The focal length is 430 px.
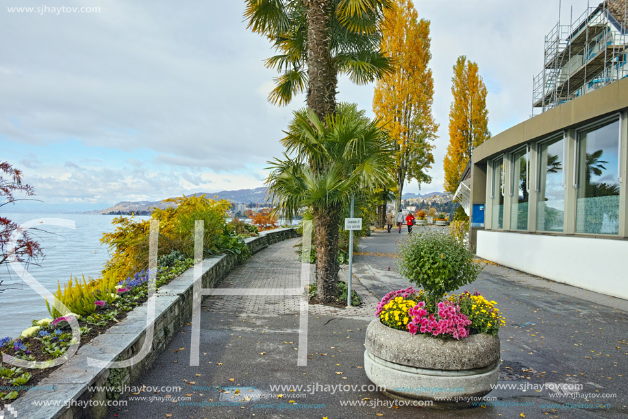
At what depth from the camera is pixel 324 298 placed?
8070mm

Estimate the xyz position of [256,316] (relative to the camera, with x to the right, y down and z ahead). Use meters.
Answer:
(-0.96, 1.78, 7.21)

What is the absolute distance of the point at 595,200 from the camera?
396 inches

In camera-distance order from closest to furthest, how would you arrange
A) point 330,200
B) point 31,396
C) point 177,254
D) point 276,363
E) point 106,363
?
1. point 31,396
2. point 106,363
3. point 276,363
4. point 330,200
5. point 177,254

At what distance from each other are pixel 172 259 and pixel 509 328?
21.4ft

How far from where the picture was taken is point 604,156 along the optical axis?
32.6 ft

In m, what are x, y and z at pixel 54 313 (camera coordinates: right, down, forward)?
(-2.93, 1.17, 4.87)

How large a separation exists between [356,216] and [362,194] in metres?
0.95

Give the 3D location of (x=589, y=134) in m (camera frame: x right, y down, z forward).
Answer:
(6.74, -1.84, 10.55)

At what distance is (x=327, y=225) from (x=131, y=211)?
5.99 m

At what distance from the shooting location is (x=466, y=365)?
12.4ft

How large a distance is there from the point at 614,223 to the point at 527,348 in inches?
213

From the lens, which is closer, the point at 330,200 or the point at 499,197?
the point at 330,200

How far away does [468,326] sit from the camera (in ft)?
13.2

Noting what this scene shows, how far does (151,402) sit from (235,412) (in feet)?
2.55

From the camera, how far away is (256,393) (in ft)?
13.3

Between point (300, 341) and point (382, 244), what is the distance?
604 inches

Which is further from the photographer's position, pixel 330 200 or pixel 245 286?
pixel 245 286

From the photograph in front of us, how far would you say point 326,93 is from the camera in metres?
8.10

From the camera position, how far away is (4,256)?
3514mm

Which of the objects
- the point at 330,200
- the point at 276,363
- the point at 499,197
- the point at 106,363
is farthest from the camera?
the point at 499,197

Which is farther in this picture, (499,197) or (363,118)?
(499,197)

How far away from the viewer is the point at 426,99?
106 ft
